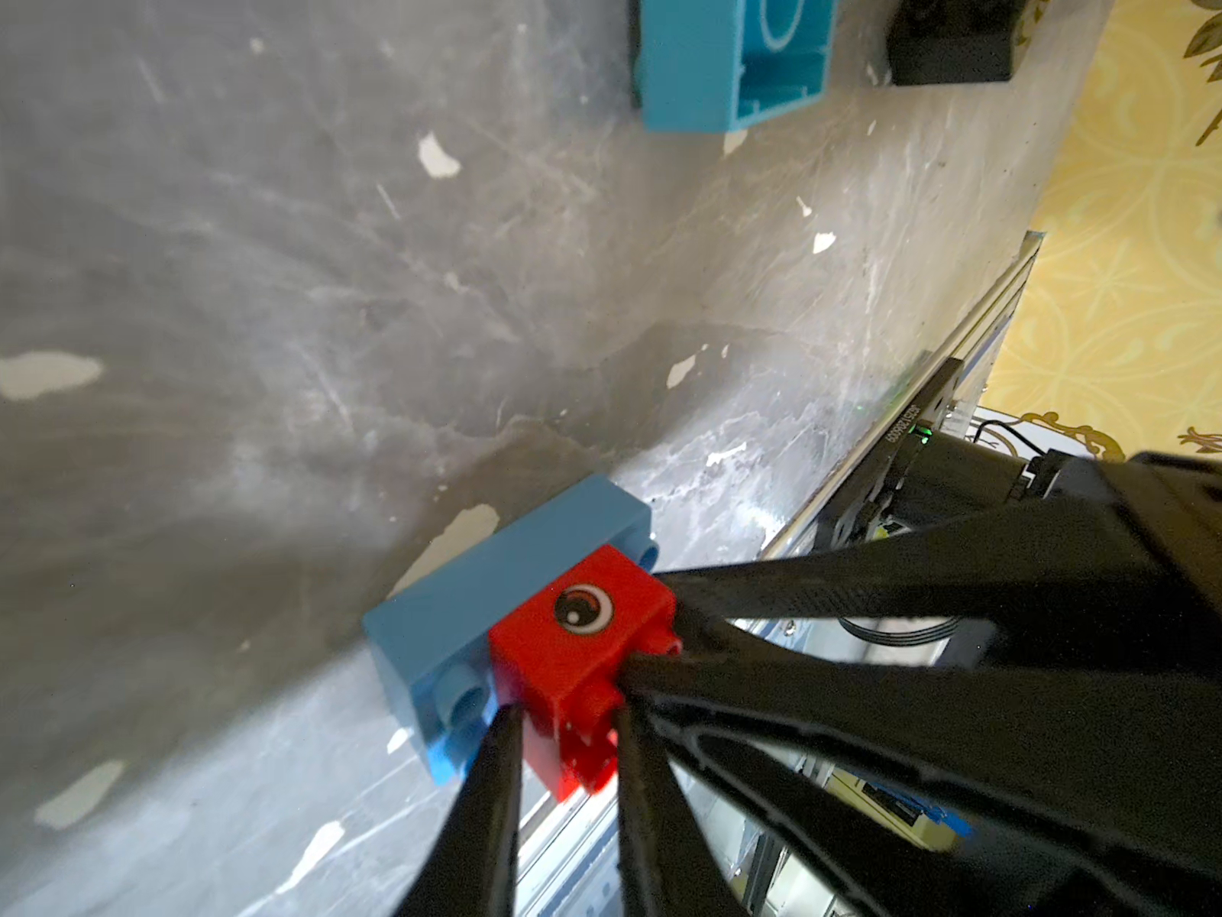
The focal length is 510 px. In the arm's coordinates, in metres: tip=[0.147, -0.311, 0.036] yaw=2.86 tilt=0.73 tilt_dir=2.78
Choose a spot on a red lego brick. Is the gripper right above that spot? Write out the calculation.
Red lego brick: at (599, 616)
Where the gripper would land: (560, 734)
Offset right in the picture ≈ 0.014 m
Offset up in the picture ≈ 0.016 m
Picture right, in the arm's axes = (cos(yaw), sin(yaw)) = (cos(2.86), sin(2.86)) = (-0.961, 0.278)
Picture up, in the arm's axes = (-sin(yaw), cos(yaw)) = (-0.278, -0.961)
Move = offset right · picture right + offset up · picture up = 0.014 · (-0.961, 0.278) + 0.016 · (-0.278, -0.961) = (-0.018, -0.011) m
Goal = tip + move = (0.147, -0.311) + (-0.018, -0.011) = (0.129, -0.322) m
Length of the move = √((-0.018)² + (-0.011)²) = 0.021 m
Lined up (within 0.02 m)? 0.021 ≥ 0.02, so no
